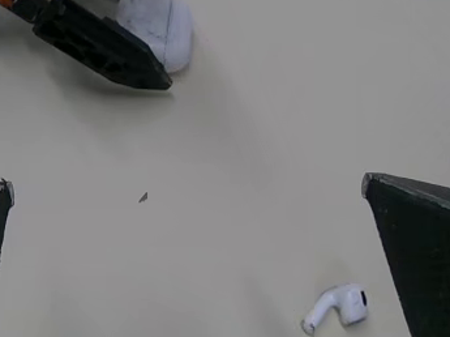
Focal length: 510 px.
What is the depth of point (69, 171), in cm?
25.2
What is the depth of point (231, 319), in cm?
21.9
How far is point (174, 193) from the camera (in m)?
0.252
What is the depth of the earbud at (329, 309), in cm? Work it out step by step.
True span ≈ 2.8 cm
Edge pixels: (307, 315), (366, 300)
Span in pixels = √((366 − 307)² + (315 − 300)²) = 61 px
Distance from the camera = focal length × true span ÷ span in pixels = 510 × 2.8 ÷ 61 = 23.4 cm
